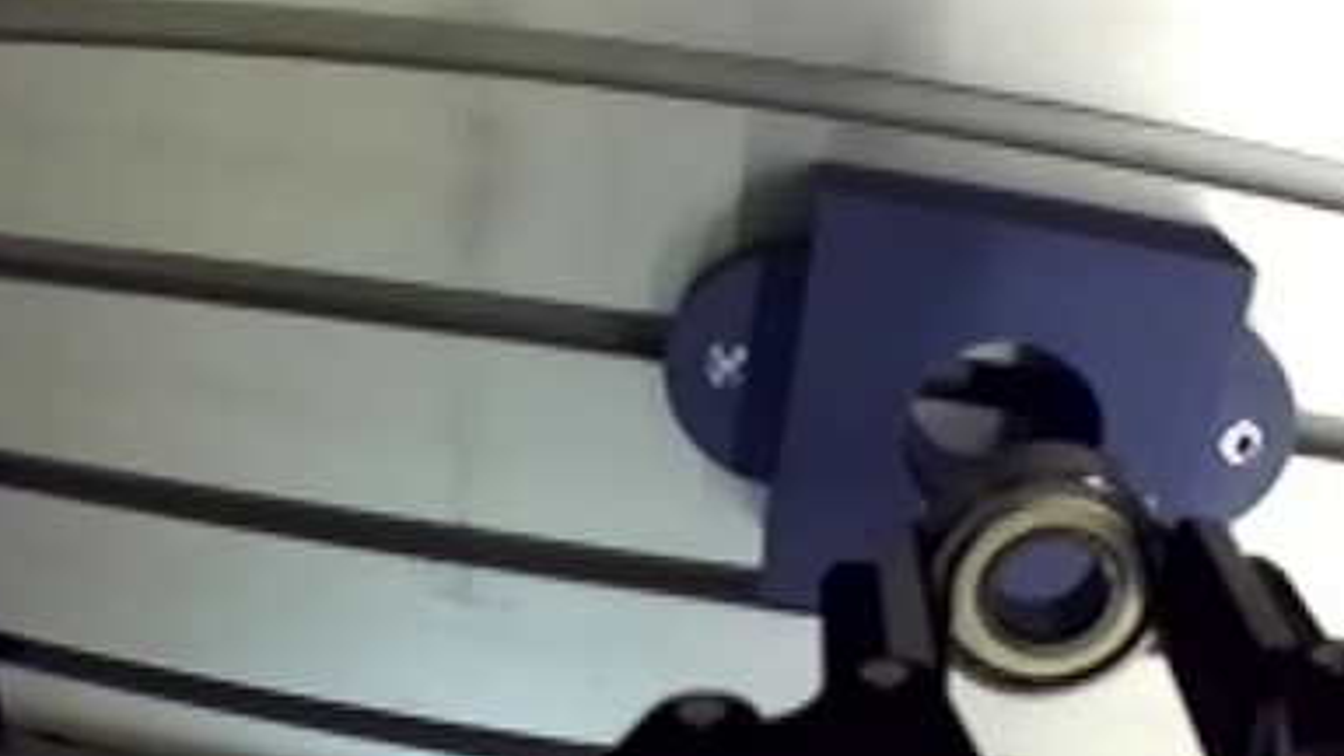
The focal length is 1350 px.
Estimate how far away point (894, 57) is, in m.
0.226
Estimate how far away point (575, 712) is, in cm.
28.3
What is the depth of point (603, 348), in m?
0.250
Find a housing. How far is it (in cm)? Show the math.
Position in the image: (862, 348)
Edges: (677, 415), (1246, 296)
Size in the image = sqrt((1246 - 677)^2 + (415 - 296)^2) = 581 px
Real size: about 10.2 cm
Distance from the camera = focal length * real size / size in the image = 1350 * 10.2 / 581 = 23.7 cm
